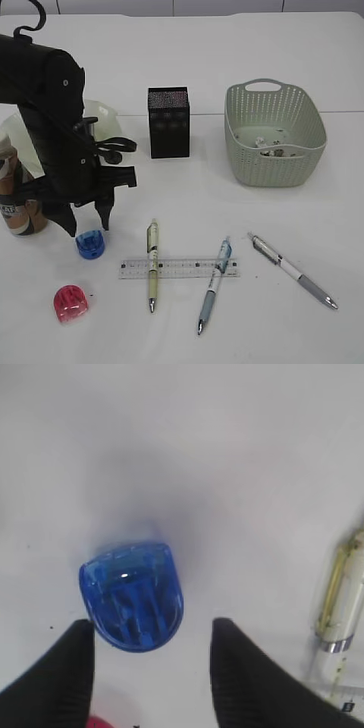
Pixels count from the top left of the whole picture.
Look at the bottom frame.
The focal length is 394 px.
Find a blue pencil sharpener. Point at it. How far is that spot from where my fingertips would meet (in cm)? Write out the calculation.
Where the fingertips would meet: at (152, 647), depth ≈ 12.0 cm
Blue pencil sharpener: at (130, 595), depth ≈ 14.6 cm
Ahead = object depth - fingertip depth = 14.6 - 12.0 = 2.6 cm
Right of the fingertips ≈ -0.8 cm
Down from the fingertips ≈ -1.2 cm
Straight-line distance = √(ahead² + right² + down²) = √(2.6² + (-0.8)² + (-1.2)²) = 3.0 cm
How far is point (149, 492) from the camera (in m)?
0.150
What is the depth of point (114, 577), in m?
0.144
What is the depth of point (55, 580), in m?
0.160
